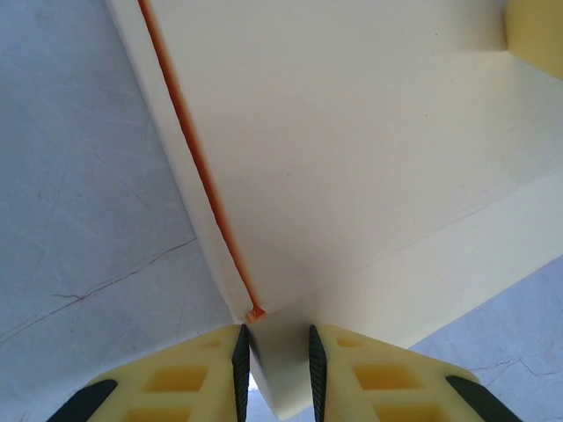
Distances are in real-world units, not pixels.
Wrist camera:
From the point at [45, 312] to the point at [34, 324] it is 4 mm.
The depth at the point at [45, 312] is 102 mm.
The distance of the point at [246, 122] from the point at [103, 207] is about 52 mm.
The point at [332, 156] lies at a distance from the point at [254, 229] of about 35 mm.
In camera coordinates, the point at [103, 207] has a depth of 107 mm.
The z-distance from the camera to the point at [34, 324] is 102 mm.
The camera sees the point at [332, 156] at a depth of 114 mm.
